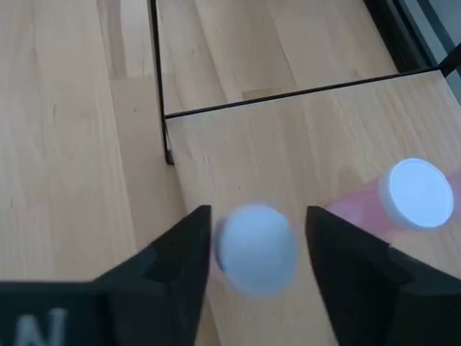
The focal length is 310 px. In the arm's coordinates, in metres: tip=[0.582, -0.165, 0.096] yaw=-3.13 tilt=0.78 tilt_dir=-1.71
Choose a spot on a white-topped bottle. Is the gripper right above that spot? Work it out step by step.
White-topped bottle: at (254, 248)
Where the gripper would land: (258, 222)
Offset right in the image ≈ -0.002 m
Offset up in the image ≈ -0.010 m
Image right, in the arm's axes = (cos(yaw), sin(yaw)) = (cos(-3.13), sin(-3.13)) = (-1.000, -0.012)
Image up, in the arm's axes = (-sin(yaw), cos(yaw)) = (0.012, -1.000)
Move = offset right × image right + offset up × image up = -0.002 × (-1.000, -0.012) + (-0.010) × (0.012, -1.000) = (0.002, 0.010) m
Target = tip + move = (0.582, -0.165) + (0.002, 0.010) = (0.584, -0.155) m
Distance to move = √(0.002² + 0.010²) = 0.010 m
Lined up (within 0.02 m)? 0.010 < 0.02, so yes
